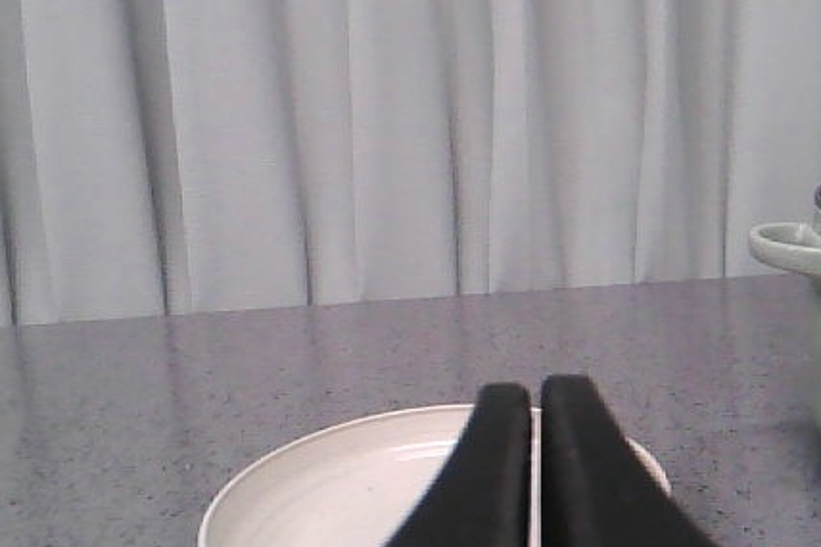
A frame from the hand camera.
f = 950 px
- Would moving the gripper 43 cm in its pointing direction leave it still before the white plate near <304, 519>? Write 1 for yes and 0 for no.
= 0
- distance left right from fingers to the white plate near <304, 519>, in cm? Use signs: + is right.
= -10
